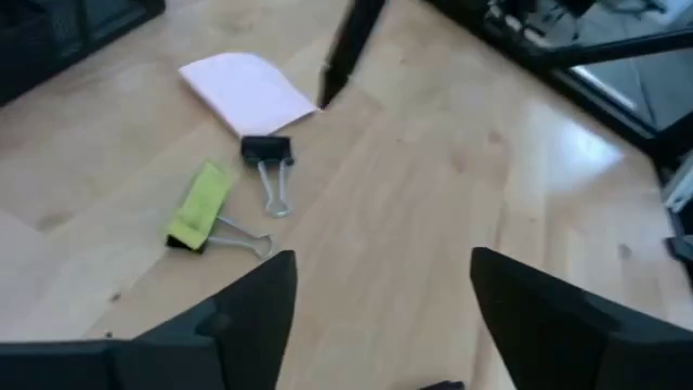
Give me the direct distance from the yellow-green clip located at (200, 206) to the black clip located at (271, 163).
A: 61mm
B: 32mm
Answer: A
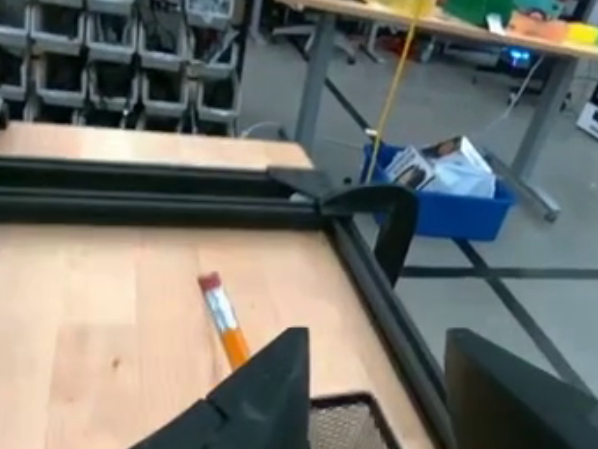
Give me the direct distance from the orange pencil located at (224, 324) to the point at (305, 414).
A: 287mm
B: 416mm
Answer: A
